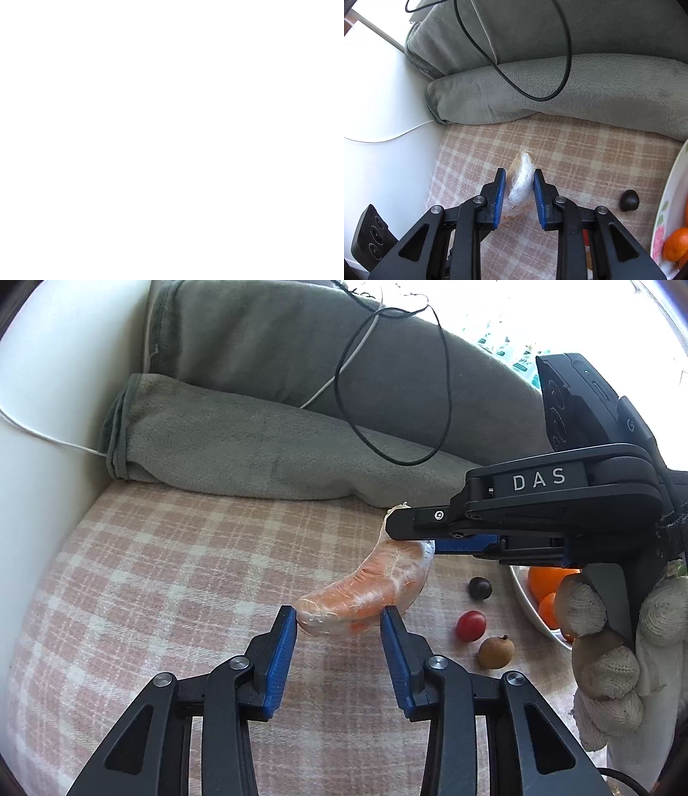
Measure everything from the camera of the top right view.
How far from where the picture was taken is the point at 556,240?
0.419ft

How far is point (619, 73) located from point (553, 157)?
12.0 centimetres

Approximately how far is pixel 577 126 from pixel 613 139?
5.0cm

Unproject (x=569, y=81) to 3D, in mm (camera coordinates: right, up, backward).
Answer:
(51, 56, -120)

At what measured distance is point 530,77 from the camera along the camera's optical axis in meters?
0.14

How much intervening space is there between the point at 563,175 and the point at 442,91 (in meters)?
0.27

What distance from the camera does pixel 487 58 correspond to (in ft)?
0.46

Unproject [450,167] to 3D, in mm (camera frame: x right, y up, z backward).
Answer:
(-135, -58, -262)

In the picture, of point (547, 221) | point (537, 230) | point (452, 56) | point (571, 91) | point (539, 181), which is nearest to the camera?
point (547, 221)

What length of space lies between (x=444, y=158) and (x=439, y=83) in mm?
163

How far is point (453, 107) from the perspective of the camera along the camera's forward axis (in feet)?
0.82

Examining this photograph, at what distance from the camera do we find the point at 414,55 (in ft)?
0.63

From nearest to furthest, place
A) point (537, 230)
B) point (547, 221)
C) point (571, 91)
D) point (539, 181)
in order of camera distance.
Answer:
point (547, 221), point (539, 181), point (571, 91), point (537, 230)

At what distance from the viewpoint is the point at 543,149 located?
0.576 feet

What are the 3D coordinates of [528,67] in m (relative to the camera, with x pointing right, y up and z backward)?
(0.014, 0.081, -0.143)

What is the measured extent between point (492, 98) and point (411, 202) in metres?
0.34

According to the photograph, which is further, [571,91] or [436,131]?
[436,131]

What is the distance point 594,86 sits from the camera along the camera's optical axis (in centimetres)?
10.7

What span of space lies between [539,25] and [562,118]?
11.9 centimetres

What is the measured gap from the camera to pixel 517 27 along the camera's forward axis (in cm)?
11.4

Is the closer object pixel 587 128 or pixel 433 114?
pixel 587 128

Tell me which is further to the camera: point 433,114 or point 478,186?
point 433,114

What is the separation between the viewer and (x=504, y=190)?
0.12m
